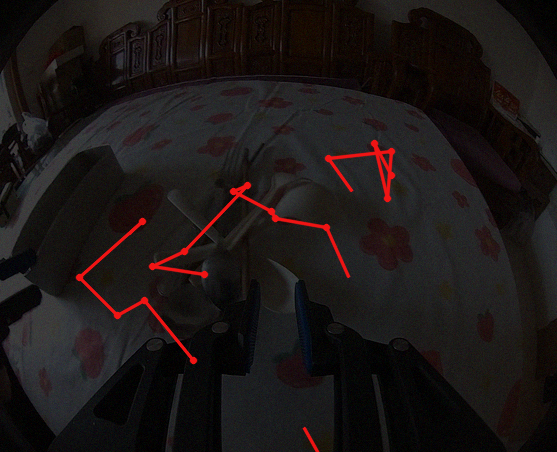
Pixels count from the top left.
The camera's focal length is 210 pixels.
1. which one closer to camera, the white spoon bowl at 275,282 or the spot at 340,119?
The white spoon bowl at 275,282 is closer.
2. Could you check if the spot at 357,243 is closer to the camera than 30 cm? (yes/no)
yes
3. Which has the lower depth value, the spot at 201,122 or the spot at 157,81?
The spot at 201,122 is in front.
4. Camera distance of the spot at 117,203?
21.6 cm from the camera.
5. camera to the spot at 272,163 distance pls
The spot at 272,163 sits about 24.3 cm away.
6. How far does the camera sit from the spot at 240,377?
11.9 cm from the camera.
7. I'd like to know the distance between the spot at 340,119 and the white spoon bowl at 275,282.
Roughly 31.4 cm.
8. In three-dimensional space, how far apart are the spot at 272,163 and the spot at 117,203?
Best guess: 20.3 cm.
